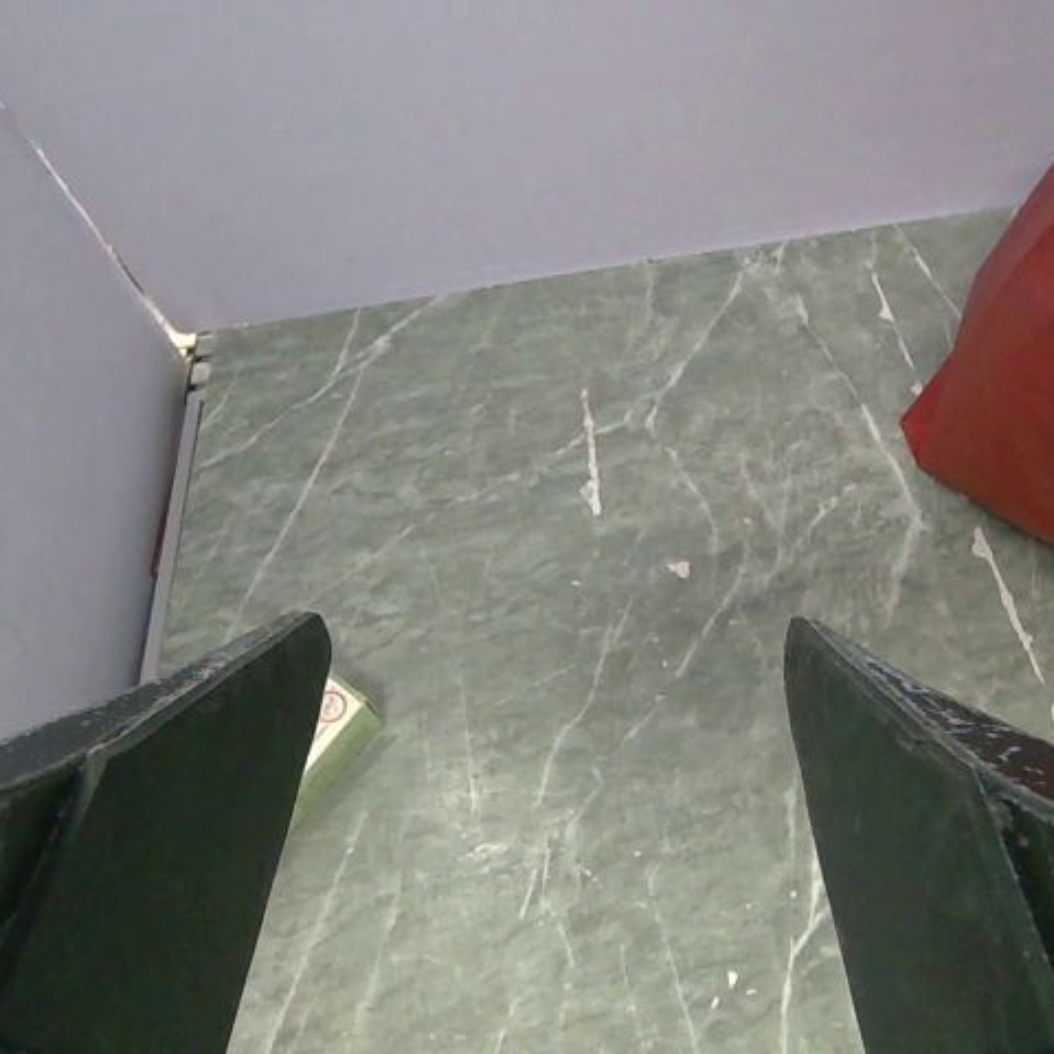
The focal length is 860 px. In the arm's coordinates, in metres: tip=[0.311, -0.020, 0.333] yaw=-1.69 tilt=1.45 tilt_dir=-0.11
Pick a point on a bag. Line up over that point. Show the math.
Bag: at (1039, 418)
Spot straight below the gripper: (651, 929)
Gap right in the picture ≈ 0.183 m
Gap up in the picture ≈ 0.184 m
Picture right, in the arm's axes = (cos(yaw), sin(yaw)) = (cos(-1.69), sin(-1.69)) = (-0.119, -0.993)
Picture up, in the arm's axes = (-sin(yaw), cos(yaw)) = (0.993, -0.119)
Move = gap right × picture right + gap up × picture up = 0.183 × (-0.119, -0.993) + 0.184 × (0.993, -0.119) = (0.161, -0.204) m
New position = tip + move = (0.311, -0.020) + (0.161, -0.204) = (0.472, -0.224) m
Distance to move = √(0.161² + (-0.204)²) = 0.260 m
Lined up before moving (within 0.02 m)? 0.260 ≥ 0.02, so no
